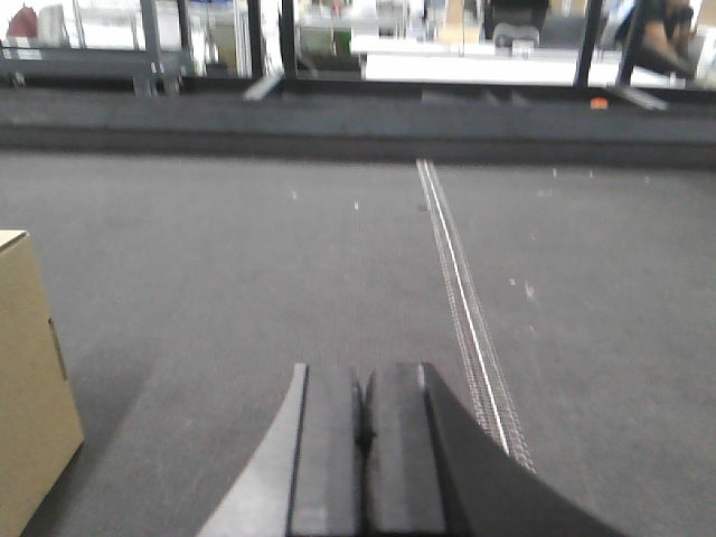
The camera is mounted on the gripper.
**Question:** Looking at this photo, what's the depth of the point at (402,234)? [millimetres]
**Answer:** 659

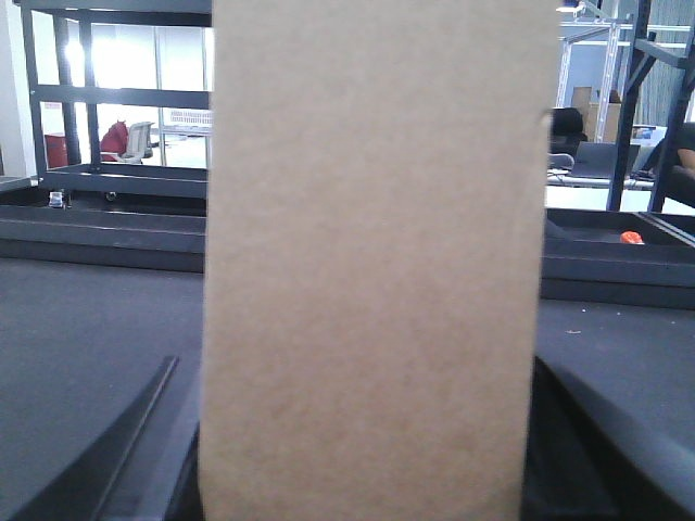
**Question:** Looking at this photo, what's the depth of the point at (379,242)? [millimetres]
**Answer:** 83

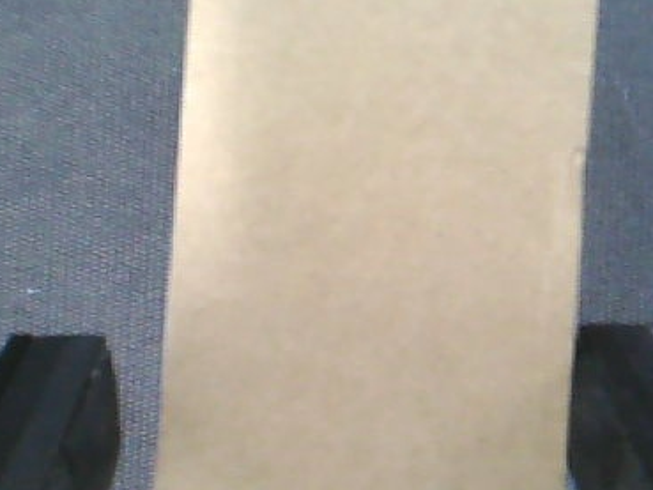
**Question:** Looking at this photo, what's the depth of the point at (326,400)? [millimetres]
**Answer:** 104

